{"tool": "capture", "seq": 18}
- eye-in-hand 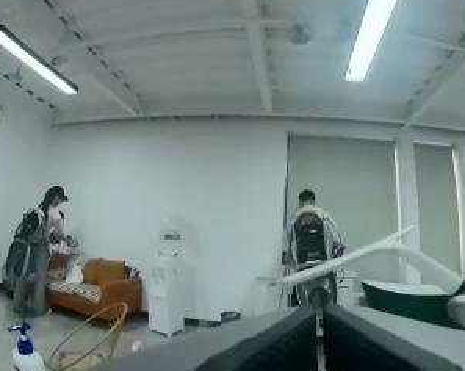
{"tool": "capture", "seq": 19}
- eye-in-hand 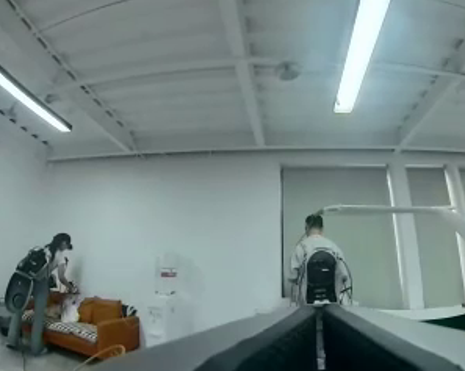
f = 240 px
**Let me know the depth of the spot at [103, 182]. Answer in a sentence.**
The distance from the camera to the spot at [103, 182] comes out to 11.8 feet.

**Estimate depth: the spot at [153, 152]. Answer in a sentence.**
The camera sees the spot at [153, 152] at a depth of 11.0 feet.

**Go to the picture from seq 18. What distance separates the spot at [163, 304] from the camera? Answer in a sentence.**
The z-distance from the camera to the spot at [163, 304] is 8.1 feet.

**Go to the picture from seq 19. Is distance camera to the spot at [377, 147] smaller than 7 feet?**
Nope

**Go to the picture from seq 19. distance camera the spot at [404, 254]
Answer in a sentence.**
The distance between the lens and the spot at [404, 254] is 7.5 feet.

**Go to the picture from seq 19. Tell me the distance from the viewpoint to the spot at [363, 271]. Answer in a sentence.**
The spot at [363, 271] is at a depth of 8.1 feet.

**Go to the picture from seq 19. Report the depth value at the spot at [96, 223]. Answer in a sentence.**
The distance from the camera to the spot at [96, 223] is 11.2 feet.

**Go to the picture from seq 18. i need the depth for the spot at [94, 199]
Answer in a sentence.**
The distance between the lens and the spot at [94, 199] is 11.3 feet.

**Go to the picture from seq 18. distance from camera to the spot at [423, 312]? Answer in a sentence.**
The spot at [423, 312] lies at roughly 5.2 feet from the camera.

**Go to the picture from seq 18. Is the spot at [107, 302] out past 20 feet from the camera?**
Nope

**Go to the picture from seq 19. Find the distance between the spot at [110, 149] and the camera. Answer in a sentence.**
The estimated depth of the spot at [110, 149] from the camera is 11.8 feet.

